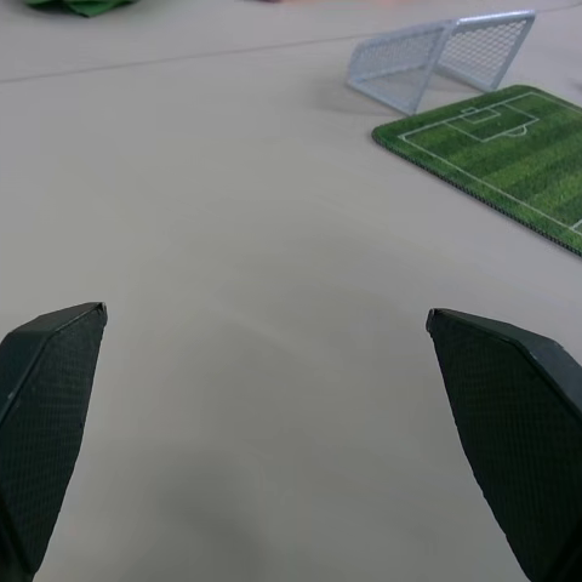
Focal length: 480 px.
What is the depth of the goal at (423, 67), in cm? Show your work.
True size ≈ 12.6 cm
Opposite edges: (351, 85), (522, 43)
Size in pixels = √((522 − 351)² + (85 − 43)²) = 176 px
Distance = focal length × true size / size in pixels = 480 × 12.6 / 176 = 34.4 cm
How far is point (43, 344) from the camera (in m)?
0.071
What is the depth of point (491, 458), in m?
0.078
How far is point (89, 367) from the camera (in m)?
0.091
